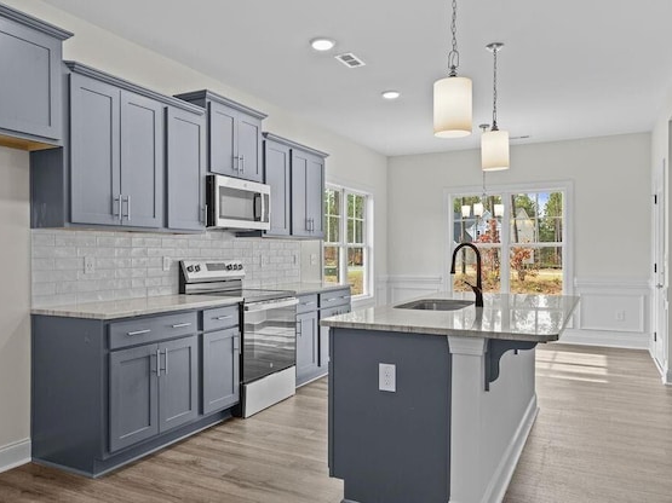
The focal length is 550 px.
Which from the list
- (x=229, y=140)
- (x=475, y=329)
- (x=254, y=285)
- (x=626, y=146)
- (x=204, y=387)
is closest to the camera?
(x=475, y=329)

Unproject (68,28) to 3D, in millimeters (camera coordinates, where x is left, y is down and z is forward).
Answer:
(1641, -1370, 3316)

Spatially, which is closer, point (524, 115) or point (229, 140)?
point (229, 140)

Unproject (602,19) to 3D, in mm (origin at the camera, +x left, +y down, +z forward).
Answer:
(-1684, -1469, 3543)

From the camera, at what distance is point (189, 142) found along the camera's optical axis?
3847 mm

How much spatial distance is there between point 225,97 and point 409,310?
2.57 m

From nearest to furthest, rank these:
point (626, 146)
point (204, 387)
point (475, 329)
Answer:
point (475, 329) → point (204, 387) → point (626, 146)

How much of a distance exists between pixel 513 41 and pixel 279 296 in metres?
2.52

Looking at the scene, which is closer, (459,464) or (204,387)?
(459,464)

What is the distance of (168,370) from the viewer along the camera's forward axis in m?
3.27

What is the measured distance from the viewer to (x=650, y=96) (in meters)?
5.26

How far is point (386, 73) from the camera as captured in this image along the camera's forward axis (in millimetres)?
4493

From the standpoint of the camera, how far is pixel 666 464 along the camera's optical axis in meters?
3.20

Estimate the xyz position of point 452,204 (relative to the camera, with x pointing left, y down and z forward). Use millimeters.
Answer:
(-1668, -671, 7976)

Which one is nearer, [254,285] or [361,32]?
[361,32]

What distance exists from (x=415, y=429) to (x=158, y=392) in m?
1.59

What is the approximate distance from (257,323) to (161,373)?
969mm

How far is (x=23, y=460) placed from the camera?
3.06m

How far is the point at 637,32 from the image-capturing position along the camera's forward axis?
375cm

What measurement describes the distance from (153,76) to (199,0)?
97cm

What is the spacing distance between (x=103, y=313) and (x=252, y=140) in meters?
2.16

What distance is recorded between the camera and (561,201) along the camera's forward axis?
7.33 metres

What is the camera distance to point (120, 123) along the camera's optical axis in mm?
3300
